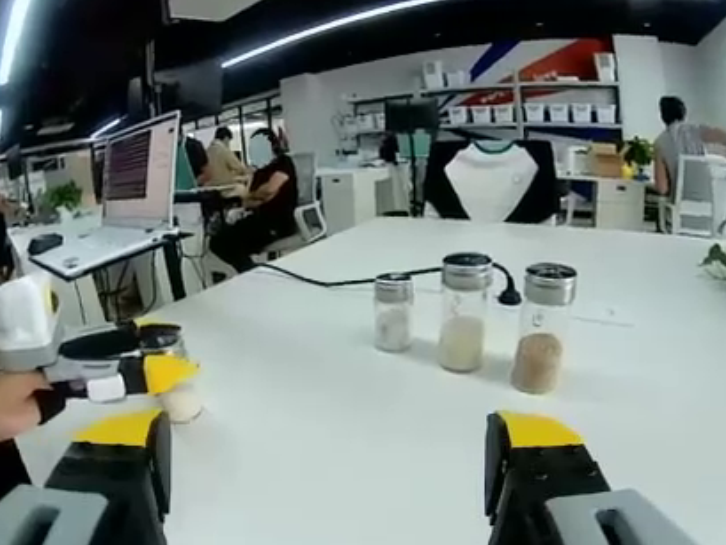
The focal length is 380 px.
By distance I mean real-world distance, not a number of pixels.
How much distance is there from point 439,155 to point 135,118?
164.2 cm

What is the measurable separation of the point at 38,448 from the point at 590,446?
527mm

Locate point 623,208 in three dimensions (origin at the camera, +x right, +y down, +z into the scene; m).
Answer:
(1.882, -0.414, 2.176)

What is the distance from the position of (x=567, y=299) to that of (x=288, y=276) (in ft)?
1.82

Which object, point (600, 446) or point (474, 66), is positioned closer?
point (600, 446)

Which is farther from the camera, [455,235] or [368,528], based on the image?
[455,235]

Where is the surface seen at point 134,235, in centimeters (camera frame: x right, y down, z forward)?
(-47.3, -7.2, 67.0)

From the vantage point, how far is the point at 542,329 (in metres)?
0.32

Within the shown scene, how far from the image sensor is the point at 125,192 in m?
0.74

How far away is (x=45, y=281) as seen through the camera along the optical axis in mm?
224

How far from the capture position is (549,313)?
315 millimetres

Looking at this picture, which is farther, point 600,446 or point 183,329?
point 183,329

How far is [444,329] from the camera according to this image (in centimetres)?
39.6

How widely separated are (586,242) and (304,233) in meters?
1.65

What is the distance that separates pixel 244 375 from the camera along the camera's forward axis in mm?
412

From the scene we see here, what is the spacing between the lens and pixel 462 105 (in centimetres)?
470.8

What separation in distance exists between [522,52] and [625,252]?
4.72 m

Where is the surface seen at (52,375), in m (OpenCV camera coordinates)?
(-0.239, 0.087, 0.210)

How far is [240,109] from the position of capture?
556.3 cm

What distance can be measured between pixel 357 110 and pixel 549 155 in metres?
4.81

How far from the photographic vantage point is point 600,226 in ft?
7.56

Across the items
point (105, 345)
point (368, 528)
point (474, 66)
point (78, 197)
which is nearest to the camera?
point (368, 528)

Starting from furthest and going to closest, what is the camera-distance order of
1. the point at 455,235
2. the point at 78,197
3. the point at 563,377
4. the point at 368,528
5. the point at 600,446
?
the point at 78,197
the point at 455,235
the point at 563,377
the point at 600,446
the point at 368,528
